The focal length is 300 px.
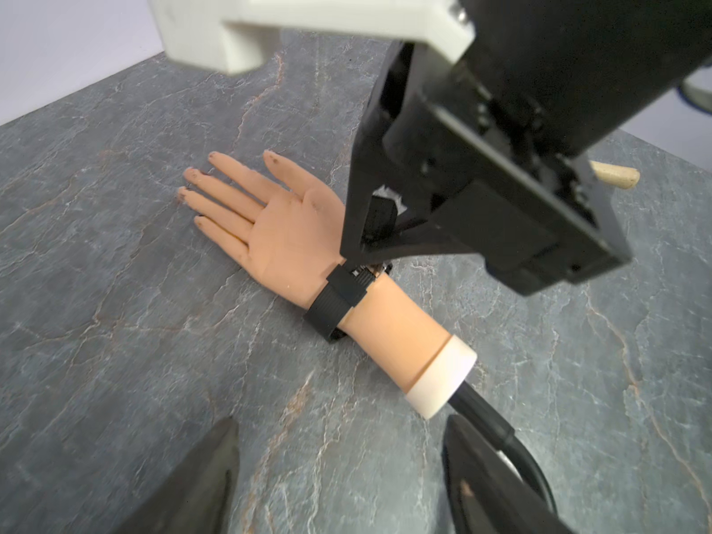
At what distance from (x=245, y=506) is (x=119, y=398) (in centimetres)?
11.0

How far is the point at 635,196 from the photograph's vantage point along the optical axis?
37.5 centimetres

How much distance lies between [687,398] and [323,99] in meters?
0.447

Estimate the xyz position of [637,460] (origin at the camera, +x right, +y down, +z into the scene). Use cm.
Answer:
(20.3, 13.1, 23.4)

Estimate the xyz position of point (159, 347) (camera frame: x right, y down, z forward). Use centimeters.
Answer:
(-14.7, 5.6, 21.4)

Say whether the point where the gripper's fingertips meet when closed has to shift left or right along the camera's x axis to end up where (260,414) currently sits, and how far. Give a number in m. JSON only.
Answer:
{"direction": "left", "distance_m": 0.061}

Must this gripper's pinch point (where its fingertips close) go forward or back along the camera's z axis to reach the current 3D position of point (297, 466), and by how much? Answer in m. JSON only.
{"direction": "forward", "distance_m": 0.101}

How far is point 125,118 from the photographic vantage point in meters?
0.316

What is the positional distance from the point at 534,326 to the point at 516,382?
0.053m

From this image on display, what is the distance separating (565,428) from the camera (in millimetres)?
237

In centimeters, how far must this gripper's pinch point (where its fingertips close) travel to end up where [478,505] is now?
4.2

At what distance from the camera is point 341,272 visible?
0.605 feet

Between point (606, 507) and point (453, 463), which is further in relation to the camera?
point (606, 507)

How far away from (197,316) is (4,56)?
0.338 m

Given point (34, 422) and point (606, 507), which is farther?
point (606, 507)

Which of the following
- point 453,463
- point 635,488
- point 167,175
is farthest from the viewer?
point 167,175

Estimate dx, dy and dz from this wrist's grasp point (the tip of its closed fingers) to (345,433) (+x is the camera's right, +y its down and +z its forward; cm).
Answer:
(-0.1, 5.9, 11.4)

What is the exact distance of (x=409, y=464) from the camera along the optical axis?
208mm

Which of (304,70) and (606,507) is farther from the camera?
(304,70)

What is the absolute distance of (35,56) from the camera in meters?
0.297

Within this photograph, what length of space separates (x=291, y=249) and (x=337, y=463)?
13.7cm

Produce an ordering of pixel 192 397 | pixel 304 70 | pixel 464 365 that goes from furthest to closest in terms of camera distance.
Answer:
pixel 304 70, pixel 192 397, pixel 464 365

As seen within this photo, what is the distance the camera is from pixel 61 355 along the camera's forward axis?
0.201 metres

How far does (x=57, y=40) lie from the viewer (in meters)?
0.305

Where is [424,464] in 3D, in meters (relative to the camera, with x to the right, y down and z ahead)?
(0.045, 0.126, 0.210)

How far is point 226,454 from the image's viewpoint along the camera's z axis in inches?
3.28

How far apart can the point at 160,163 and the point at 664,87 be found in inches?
14.04
